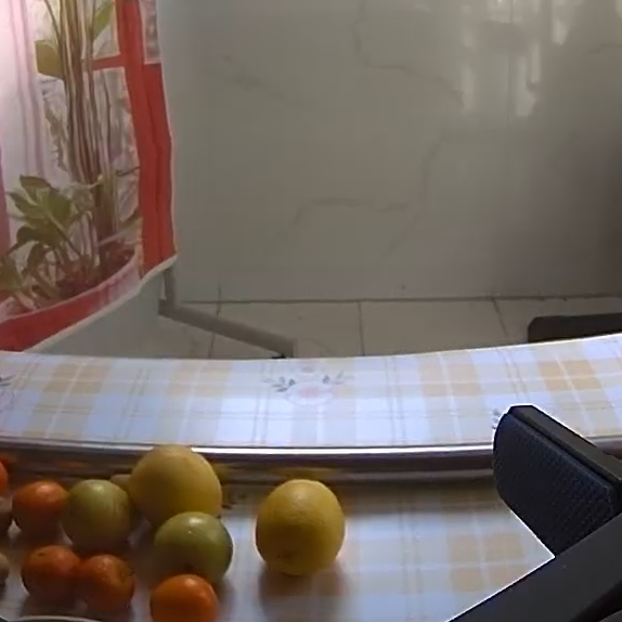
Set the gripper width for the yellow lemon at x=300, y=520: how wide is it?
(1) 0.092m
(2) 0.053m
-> (2) 0.053m
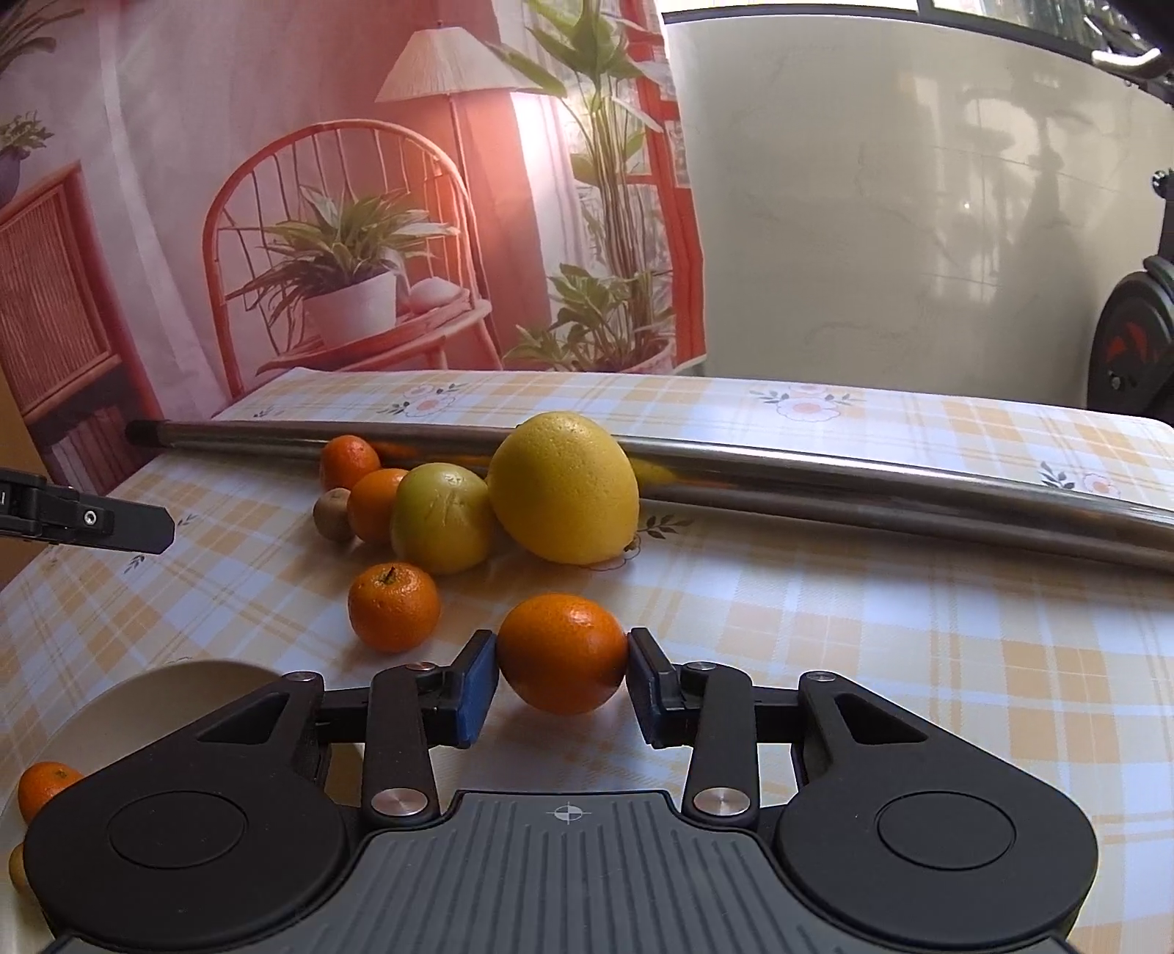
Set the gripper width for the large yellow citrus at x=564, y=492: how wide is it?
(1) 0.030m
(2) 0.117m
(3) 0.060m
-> (3) 0.060m
